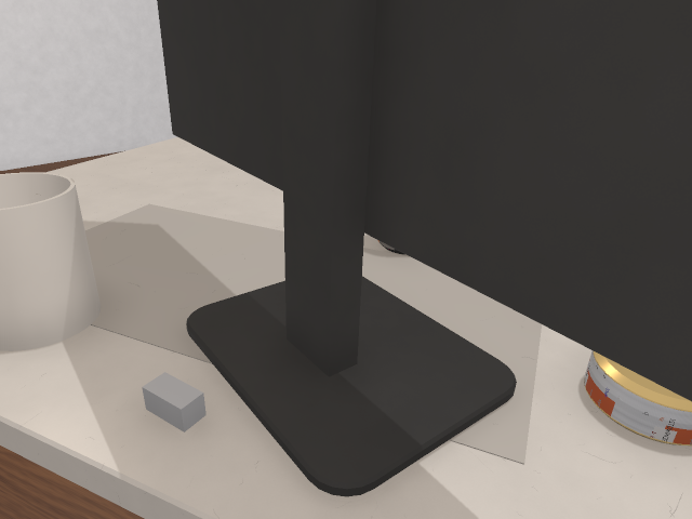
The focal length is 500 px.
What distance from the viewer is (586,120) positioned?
189mm

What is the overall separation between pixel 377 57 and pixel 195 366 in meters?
0.246

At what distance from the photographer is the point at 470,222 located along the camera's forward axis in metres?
0.245

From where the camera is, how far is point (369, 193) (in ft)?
0.992

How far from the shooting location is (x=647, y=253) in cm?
18.3

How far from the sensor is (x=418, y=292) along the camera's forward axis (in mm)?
475

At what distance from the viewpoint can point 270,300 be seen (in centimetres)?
43.3

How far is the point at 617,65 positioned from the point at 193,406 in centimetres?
28.0

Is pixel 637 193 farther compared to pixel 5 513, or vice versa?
pixel 5 513

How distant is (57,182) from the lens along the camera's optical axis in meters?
0.404

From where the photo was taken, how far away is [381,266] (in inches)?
20.52

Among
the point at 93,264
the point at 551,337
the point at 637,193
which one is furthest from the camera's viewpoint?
the point at 93,264

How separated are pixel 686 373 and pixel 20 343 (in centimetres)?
41.2

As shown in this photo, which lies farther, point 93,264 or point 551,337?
point 93,264

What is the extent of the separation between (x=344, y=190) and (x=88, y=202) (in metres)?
0.506

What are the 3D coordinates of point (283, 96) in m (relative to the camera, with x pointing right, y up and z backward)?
(-0.038, 0.098, -0.303)

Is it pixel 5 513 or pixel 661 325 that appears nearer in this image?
pixel 661 325

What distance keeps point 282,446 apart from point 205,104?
1.030 feet

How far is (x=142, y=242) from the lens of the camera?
554mm

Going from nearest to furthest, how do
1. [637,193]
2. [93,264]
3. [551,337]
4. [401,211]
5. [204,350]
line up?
[637,193] → [401,211] → [204,350] → [551,337] → [93,264]

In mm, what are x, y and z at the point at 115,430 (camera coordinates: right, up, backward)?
(-142, -105, -308)

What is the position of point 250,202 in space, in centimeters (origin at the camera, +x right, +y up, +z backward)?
(-13.1, 7.8, -68.5)

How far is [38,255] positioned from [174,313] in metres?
0.113
